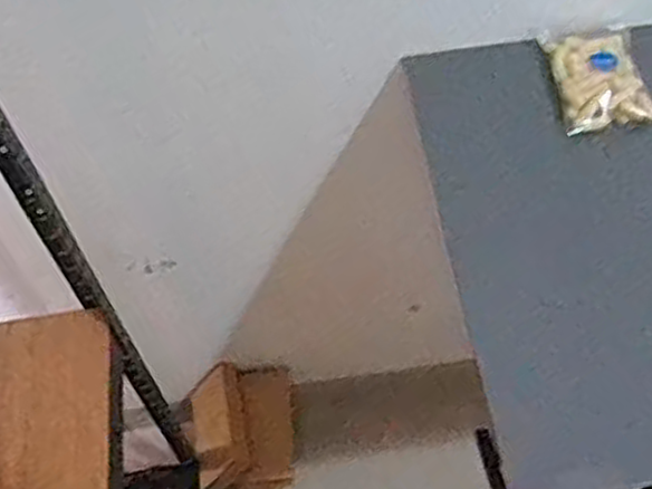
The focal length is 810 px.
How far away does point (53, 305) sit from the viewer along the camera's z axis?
1148 mm

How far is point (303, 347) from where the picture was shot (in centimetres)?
141.2

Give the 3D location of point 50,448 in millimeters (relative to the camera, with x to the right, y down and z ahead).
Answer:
(-293, 221, 870)

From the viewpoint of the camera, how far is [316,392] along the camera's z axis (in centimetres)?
143.1

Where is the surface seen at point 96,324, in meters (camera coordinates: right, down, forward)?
(-0.265, 0.096, 0.951)

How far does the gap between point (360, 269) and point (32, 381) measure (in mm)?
592

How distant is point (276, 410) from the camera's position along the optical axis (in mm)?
1425

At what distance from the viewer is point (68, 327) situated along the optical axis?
0.96 m

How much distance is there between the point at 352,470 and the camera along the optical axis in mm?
1434

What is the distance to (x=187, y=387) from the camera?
1.39m

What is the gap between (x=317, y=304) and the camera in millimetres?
1387

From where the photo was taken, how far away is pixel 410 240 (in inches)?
51.86

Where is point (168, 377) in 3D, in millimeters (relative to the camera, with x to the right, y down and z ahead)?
(-266, 231, 1380)

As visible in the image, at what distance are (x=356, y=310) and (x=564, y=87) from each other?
0.64 m
